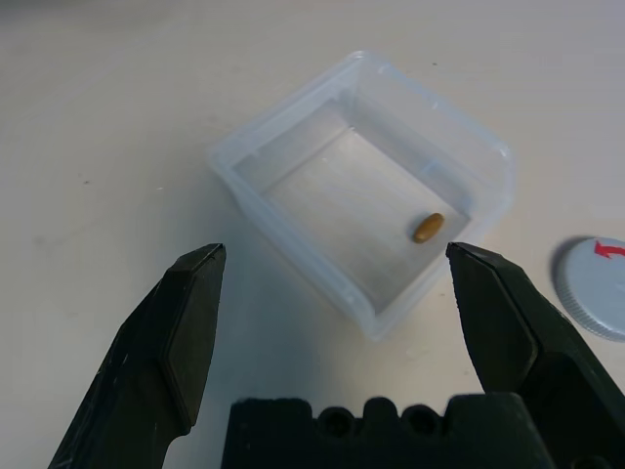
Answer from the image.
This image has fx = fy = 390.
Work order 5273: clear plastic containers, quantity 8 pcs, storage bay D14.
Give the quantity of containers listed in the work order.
8 pcs
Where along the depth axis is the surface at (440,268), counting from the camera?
0.201 m.
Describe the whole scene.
A clear plastic container sits on a pale, plain surface with a single small orange-brown, pill-like object inside it. A round, light grey cap with a red arrow mark lies at the right edge. The dark jaws of a gripper reach in from the bottom of the view.
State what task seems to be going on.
The gripper seems to be picking up or dropping off a small item at a container.
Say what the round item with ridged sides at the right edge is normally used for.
It looks like a cap, which is normally used to close a bottle or jar.
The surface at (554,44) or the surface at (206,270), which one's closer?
The surface at (206,270).
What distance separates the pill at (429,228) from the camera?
0.205 m.
